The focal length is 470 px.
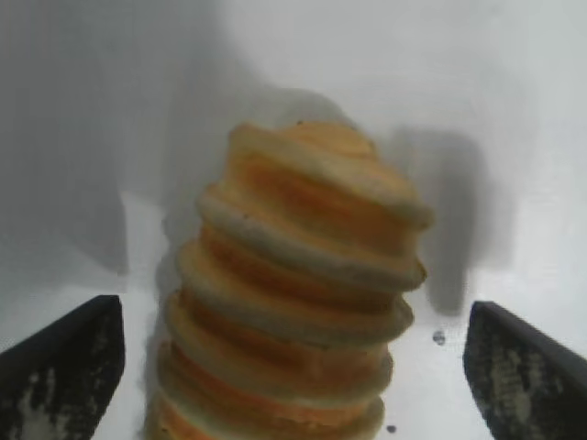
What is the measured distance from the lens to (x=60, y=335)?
9.4 cm

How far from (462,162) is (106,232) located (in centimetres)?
10.6

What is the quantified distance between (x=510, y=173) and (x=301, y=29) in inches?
2.79

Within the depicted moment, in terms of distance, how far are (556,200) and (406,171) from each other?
0.140 ft

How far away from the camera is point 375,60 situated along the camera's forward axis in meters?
0.130

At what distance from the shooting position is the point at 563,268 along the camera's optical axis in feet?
0.451

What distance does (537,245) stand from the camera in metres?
0.136

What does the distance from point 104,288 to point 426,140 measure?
10.5 centimetres

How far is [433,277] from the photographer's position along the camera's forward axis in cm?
14.0

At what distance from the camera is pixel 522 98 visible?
0.130 m

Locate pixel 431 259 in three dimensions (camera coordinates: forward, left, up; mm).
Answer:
(139, -40, -15)

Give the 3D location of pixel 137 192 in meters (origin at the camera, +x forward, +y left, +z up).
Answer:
(0.140, 0.047, 0.005)

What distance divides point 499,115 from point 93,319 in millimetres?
115

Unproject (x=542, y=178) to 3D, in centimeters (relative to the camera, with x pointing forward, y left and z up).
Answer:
(13.3, -6.9, 0.9)

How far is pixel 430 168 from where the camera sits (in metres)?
0.134

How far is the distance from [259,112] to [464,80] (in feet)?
0.188

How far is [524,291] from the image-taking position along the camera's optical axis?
0.139m

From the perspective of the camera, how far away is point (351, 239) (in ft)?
0.362
